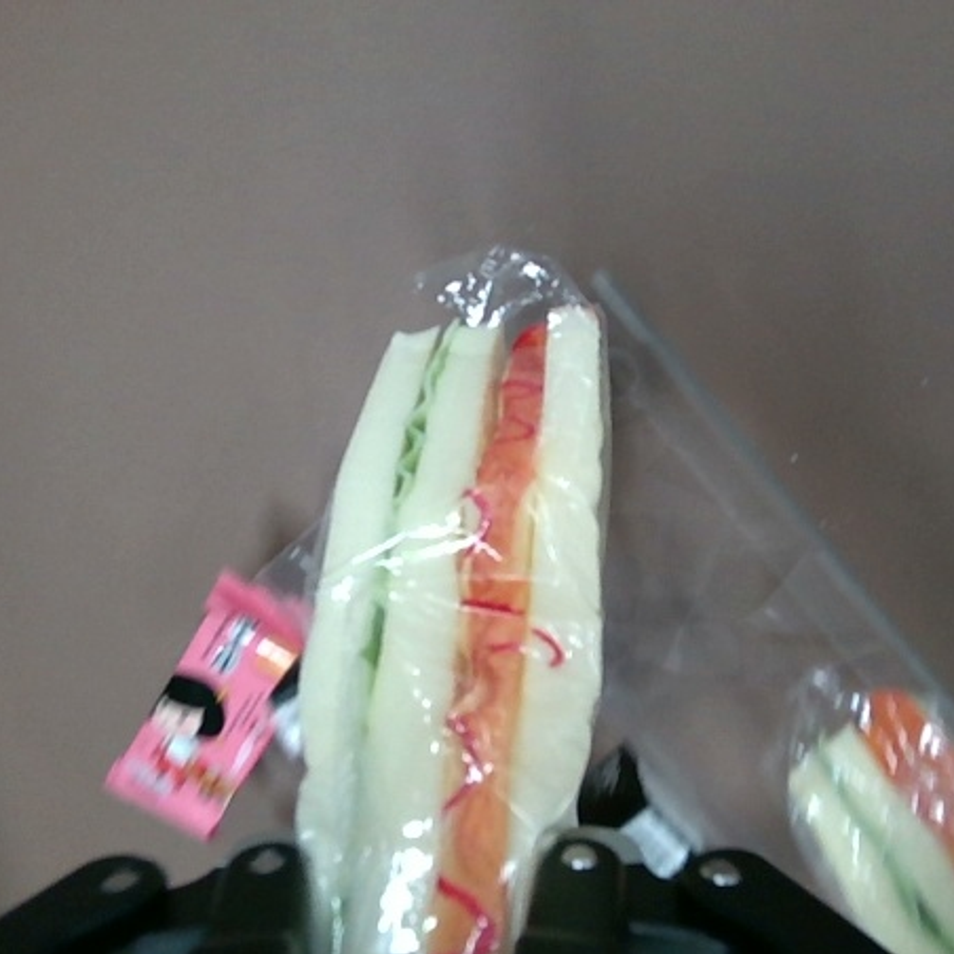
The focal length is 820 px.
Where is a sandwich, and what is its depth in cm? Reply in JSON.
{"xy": [454, 649], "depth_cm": 12.6}
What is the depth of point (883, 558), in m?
0.370
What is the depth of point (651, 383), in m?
0.365
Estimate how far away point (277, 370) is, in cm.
37.7
